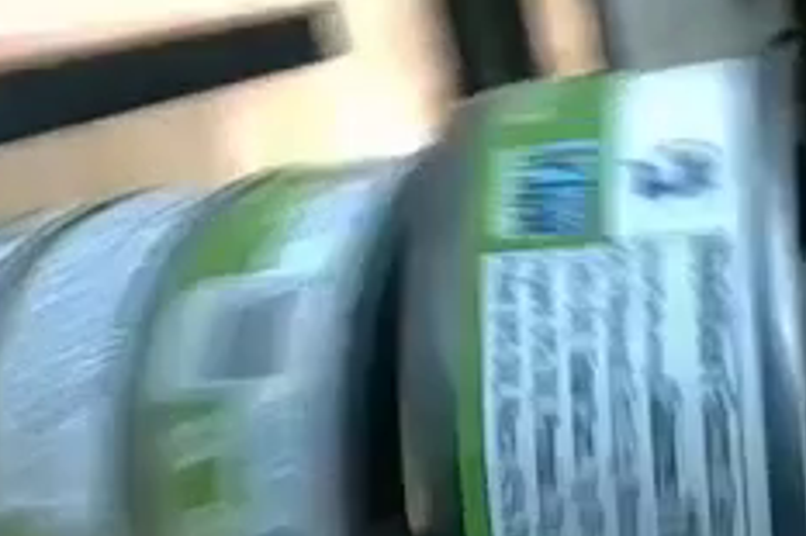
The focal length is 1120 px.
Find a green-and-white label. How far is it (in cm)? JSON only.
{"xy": [614, 392], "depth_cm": 9.7}
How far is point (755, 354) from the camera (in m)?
0.10
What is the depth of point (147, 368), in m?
0.14
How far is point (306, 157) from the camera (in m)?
0.49
